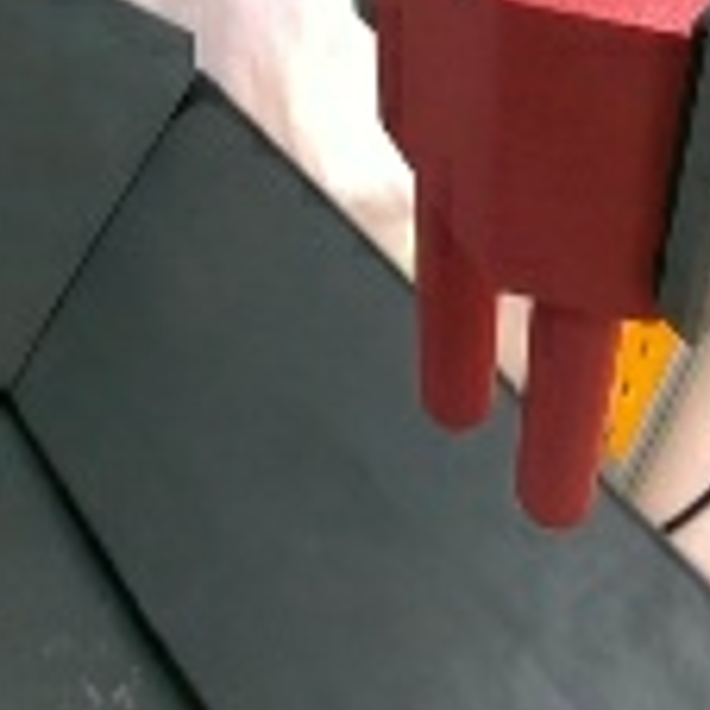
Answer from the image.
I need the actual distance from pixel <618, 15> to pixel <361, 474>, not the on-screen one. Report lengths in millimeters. Approximately 410 mm.
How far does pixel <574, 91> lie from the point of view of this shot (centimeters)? 11.9 cm or so.
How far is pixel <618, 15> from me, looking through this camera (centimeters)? I'd estimate 11.4 cm.
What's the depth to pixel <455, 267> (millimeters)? It's about 174 mm away.
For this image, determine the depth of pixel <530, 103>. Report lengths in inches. Pixel <530, 103> sits about 4.8 in away.
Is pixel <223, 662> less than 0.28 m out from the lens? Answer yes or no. no
